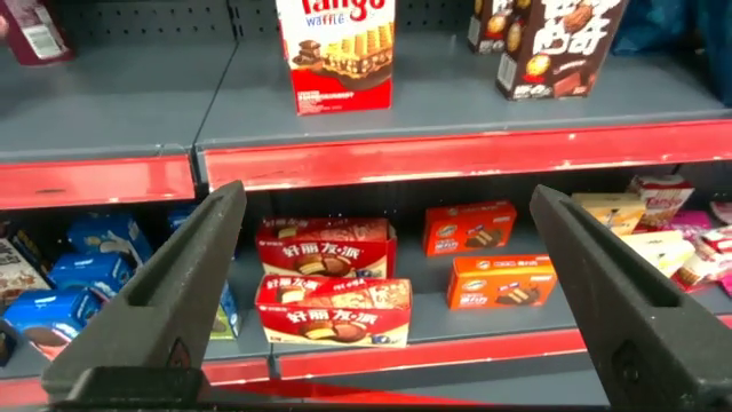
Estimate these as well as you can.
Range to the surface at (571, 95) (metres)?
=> 0.386 metres
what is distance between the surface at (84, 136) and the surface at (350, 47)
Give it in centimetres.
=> 27.2 centimetres
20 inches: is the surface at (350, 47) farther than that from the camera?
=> No
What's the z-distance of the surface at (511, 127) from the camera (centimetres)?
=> 35.0 centimetres
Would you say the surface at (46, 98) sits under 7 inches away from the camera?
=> No
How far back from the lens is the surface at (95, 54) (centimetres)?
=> 51.1 centimetres
